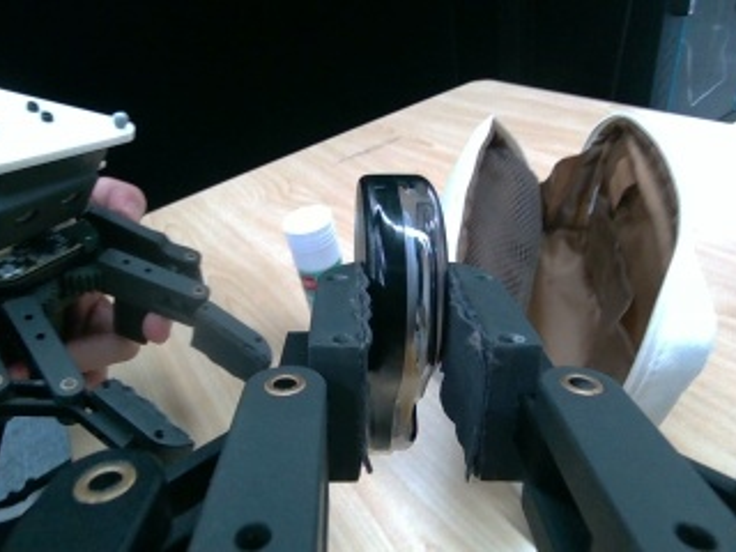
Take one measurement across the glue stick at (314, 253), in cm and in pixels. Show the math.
Actual size ≈ 2.3 cm
Edge pixels: (296, 260), (337, 246)
Apparent size = √((337 - 296)² + (260 - 246)²) = 43 px
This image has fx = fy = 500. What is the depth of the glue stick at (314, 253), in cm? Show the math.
Depth = focal length × actual size / apparent size = 500 × 2.3 / 43 = 26.7 cm
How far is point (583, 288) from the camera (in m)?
0.312
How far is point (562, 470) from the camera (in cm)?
6.4
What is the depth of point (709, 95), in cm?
160.2
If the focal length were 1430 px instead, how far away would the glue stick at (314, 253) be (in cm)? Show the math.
Depth = focal length × actual size / apparent size = 1430 × 2.3 / 43 = 76.5 cm
